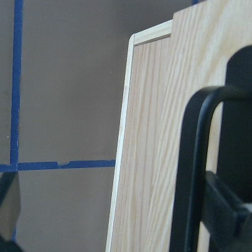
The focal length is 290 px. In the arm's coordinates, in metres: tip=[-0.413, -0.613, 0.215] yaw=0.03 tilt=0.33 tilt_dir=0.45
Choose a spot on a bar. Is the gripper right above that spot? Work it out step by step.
Bar: pixel (190, 174)
Going straight down, the gripper lands at: (46, 129)
Gap right in the image ≈ 0.030 m
Gap up in the image ≈ 0.010 m (measured parallel to the ground, though from here the point appears below the landing spot)
Image right, in the arm's axes = (cos(yaw), sin(yaw)) = (cos(0.03), sin(0.03)) = (1.000, 0.030)
Image up, in the arm's axes = (-sin(yaw), cos(yaw)) = (-0.030, 1.000)
Move = gap right * image right + gap up * image up = 0.030 * (1.000, 0.030) + 0.010 * (-0.030, 1.000) = (0.030, 0.011) m
New position = tip + move = (-0.413, -0.613) + (0.030, 0.011) = (-0.383, -0.602) m
Length of the move = sqrt(0.030^2 + 0.011^2) = 0.032 m
Lined up (within 0.02 m)? 0.032 >= 0.02, so no
